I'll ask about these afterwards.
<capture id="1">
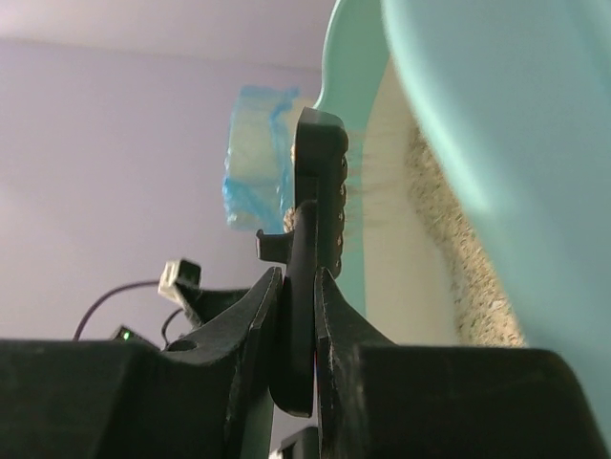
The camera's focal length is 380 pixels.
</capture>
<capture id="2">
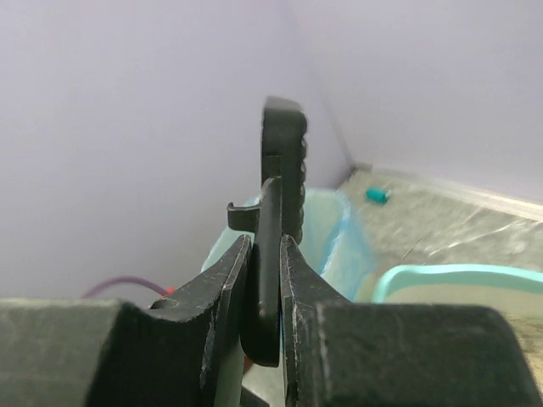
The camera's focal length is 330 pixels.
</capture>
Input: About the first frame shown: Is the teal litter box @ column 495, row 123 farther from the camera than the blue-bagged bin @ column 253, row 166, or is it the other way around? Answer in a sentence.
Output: The blue-bagged bin is deeper.
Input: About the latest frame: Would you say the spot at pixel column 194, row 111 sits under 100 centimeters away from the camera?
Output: Yes.
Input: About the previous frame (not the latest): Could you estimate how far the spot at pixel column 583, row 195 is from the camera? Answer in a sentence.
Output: Its depth is about 11.0 centimeters.
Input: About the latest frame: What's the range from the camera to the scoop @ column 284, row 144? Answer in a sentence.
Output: I'd estimate 19.6 centimeters.
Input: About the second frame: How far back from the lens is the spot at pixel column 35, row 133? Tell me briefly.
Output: Around 52.5 centimeters.
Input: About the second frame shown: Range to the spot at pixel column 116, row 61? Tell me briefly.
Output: Looks like 56.7 centimeters.
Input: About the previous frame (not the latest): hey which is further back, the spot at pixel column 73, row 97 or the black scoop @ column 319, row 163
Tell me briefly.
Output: Looks like the spot at pixel column 73, row 97.
